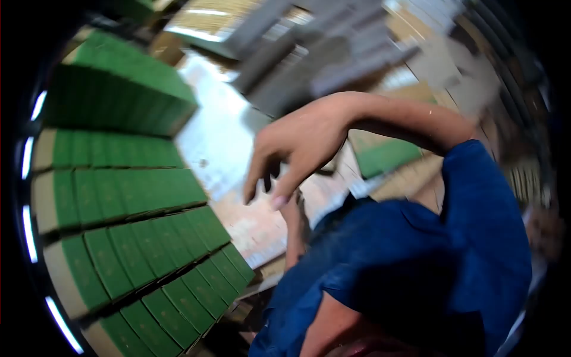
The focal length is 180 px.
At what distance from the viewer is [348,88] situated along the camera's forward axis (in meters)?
0.638

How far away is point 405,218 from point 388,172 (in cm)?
51.4

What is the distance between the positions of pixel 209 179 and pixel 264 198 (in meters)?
0.287

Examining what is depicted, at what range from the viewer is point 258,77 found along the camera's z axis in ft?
1.154

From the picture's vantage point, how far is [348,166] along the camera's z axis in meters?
0.666

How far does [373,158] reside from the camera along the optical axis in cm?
61.9

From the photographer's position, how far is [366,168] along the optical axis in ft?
2.048

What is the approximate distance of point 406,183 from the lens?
0.662 metres

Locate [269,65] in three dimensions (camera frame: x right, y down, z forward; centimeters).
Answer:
(-5.1, -23.7, 33.9)

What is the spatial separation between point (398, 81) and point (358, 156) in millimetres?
389

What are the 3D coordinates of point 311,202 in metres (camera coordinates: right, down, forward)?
(0.069, 0.101, 0.699)

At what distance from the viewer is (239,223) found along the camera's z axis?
76.5 cm

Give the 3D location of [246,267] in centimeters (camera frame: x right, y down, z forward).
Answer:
(-21.4, 41.2, 73.2)

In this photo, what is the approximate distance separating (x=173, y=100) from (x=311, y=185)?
2.451ft

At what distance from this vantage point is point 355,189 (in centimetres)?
66.3

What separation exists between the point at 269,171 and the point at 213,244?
1.965 ft

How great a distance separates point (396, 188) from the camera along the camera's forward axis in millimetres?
670
